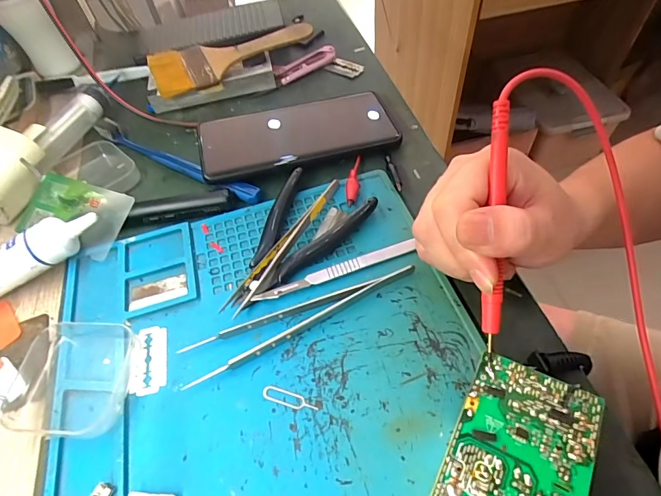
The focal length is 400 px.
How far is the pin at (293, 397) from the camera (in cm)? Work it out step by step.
Edge pixels: (262, 390), (319, 409)
True size parallel to the image plane ≈ 3.4 cm
Size in the image = √((319 - 262)² + (409 - 390)²) = 60 px
Depth = focal length · true size / size in the image = 400 · 3.4 / 60 = 22.7 cm
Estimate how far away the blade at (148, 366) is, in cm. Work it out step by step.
Edge pixels: (155, 326), (146, 396)
True size parallel to the image plane ≈ 4.3 cm
Size in the image = √((155 - 146)² + (396 - 326)²) = 71 px
Depth = focal length · true size / size in the image = 400 · 4.3 / 71 = 24.2 cm
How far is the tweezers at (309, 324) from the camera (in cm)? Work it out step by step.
Edge pixels: (185, 389), (414, 265)
True size parallel to the image plane ≈ 16.3 cm
Size in the image = √((414 - 185)² + (389 - 265)²) = 260 px
Depth = focal length · true size / size in the image = 400 · 16.3 / 260 = 25.1 cm
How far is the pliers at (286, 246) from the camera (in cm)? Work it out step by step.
Edge pixels: (338, 185), (233, 314)
True size parallel to the image plane ≈ 11.8 cm
Size in the image = √((338 - 233)² + (314 - 185)²) = 166 px
Depth = focal length · true size / size in the image = 400 · 11.8 / 166 = 28.4 cm
